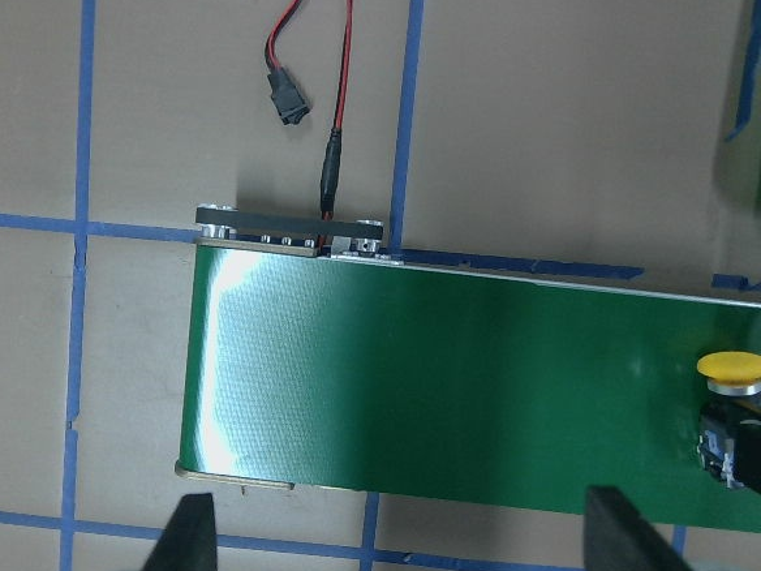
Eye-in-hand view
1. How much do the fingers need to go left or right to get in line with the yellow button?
219 mm right
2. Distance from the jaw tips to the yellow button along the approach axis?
211 mm
